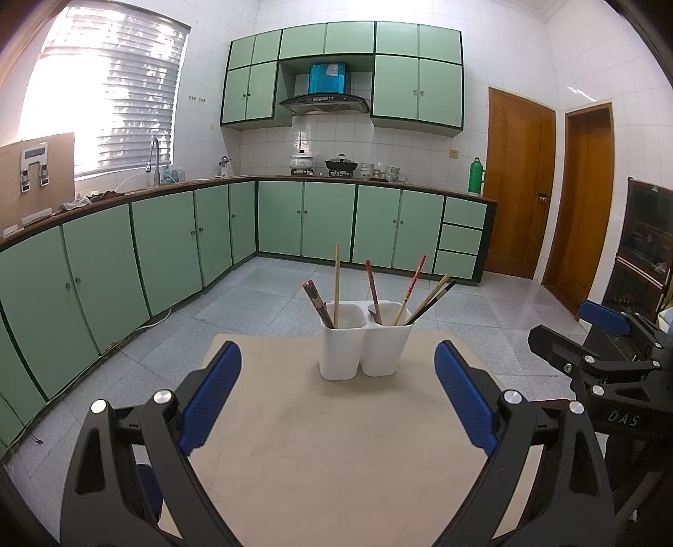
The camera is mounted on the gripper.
Give the pixel coordinates of a beige table. Format: JSON
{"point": [337, 463]}

